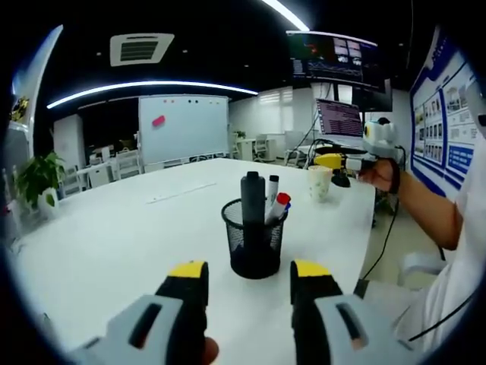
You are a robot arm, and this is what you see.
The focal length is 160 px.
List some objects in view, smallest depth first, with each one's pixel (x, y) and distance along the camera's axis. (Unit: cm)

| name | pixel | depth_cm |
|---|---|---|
| white marker | [278, 209] | 17.4 |
| black mesh pen holder | [255, 249] | 18.5 |
| white marker | [273, 184] | 21.9 |
| paper cup | [320, 176] | 40.6 |
| computer monitor | [336, 118] | 76.9 |
| whiteboard | [172, 127] | 120.3 |
| white chair | [128, 165] | 251.1 |
| white chair | [235, 153] | 425.6 |
| white chair | [260, 145] | 487.5 |

